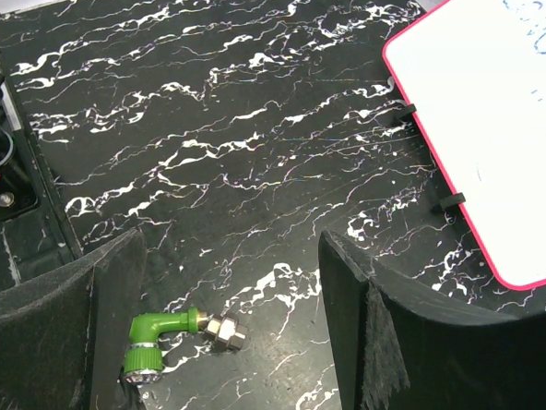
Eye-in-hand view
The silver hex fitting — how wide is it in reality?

44 mm.

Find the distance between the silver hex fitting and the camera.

418 mm.

